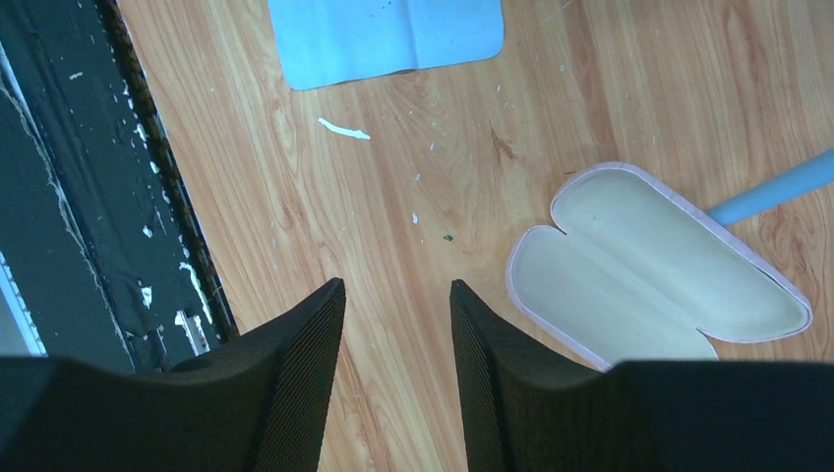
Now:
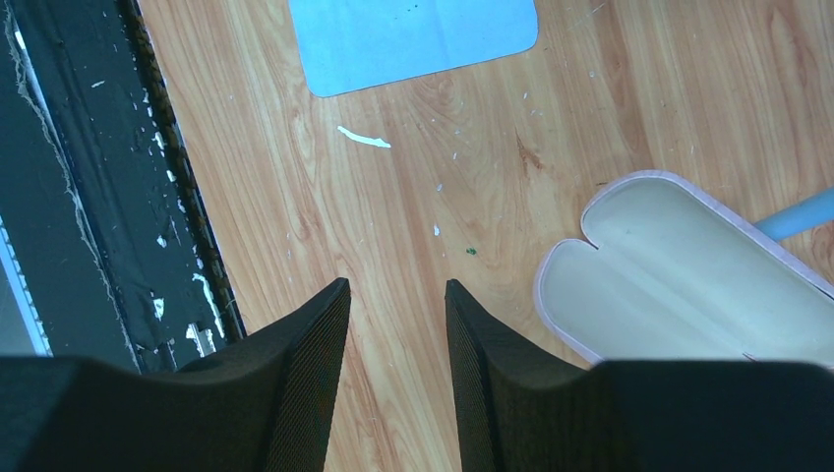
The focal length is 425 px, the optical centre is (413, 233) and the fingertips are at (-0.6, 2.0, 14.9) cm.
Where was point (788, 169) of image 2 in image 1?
[739, 158]
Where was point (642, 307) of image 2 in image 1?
[606, 288]
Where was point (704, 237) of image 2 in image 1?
[662, 223]
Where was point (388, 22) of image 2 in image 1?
[363, 18]
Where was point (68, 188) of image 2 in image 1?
[50, 180]
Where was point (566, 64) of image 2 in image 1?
[538, 58]
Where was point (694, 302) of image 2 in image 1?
[654, 282]
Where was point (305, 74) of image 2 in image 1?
[282, 67]
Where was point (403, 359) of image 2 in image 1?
[385, 340]
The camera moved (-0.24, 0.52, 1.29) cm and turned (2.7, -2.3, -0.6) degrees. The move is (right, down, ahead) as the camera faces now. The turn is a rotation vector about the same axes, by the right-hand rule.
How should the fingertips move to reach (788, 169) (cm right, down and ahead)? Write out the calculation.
Same point in image 1: (739, 158)
Lens distortion: small
Corrected for the turn = (739, 158) rotated by (-2.7, 2.3, 0.6) degrees = (765, 180)
Disparity in x = 765 - 788 = -23 px
Pixels from centre = 765 - 413 = 352 px
Depth = (focal length · move right - pixels from centre · move ahead) / disparity = (425 · (-0.24) - 352 · 1.29) / (-23) = (-102 - 454.08) / (-23) = -556.08 / (-23) = 24.2 cm
Right of the camera ≈ 21.7 cm
Down from the camera ≈ -3.7 cm
Offset = (right, down, depth) - fingertips = (21.7, -3.7, 24.2) - (-0.6, 2.0, 14.9) = (22.3, -5.7, 9.3) cm
Between the fingers? no
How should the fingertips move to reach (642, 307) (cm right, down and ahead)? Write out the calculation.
Same point in image 1: (606, 288)
Lens distortion: small, but the point shifts too little to triangulate reliably
Depth ≈ 25.7 cm
Right of the camera ≈ 14.0 cm
Down from the camera ≈ 4.5 cm
Offset = (right, down, depth) - fingertips = (14.0, 4.5, 25.7) - (-0.6, 2.0, 14.9) = (14.6, 2.5, 10.8) cm
Between the fingers? no
